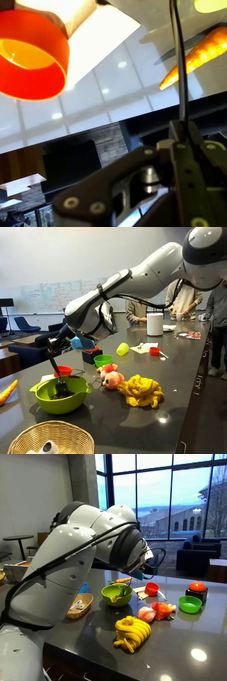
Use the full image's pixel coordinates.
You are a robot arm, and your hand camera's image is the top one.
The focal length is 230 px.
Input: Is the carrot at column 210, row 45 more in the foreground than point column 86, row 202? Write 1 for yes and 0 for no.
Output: 0
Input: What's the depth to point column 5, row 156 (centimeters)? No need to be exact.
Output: Somewhere near 242 cm.
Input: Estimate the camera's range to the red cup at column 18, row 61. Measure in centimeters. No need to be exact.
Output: I'd say 29 cm.
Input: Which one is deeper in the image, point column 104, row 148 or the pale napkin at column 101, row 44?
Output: Point column 104, row 148 is further away.
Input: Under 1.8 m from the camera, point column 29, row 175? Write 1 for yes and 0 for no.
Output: 0
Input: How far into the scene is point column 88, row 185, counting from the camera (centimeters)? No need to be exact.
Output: Close to 10 cm.
